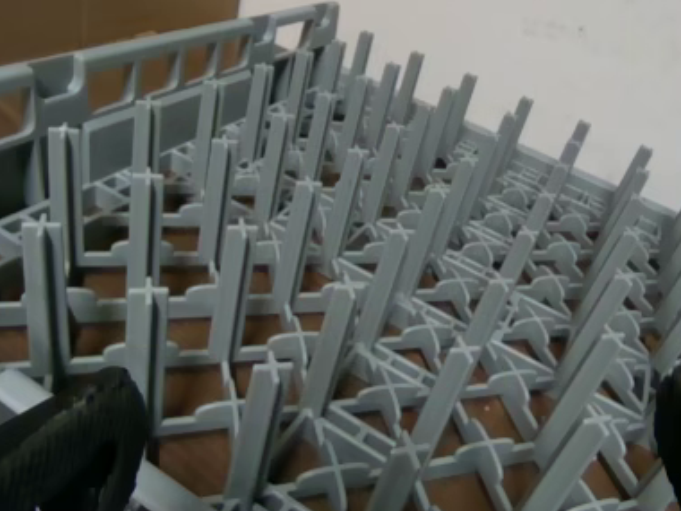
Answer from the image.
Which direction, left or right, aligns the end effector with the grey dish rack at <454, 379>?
right
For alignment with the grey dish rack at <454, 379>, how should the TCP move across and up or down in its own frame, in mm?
24 to the right / 89 down
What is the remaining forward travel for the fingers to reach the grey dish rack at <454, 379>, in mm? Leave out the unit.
98
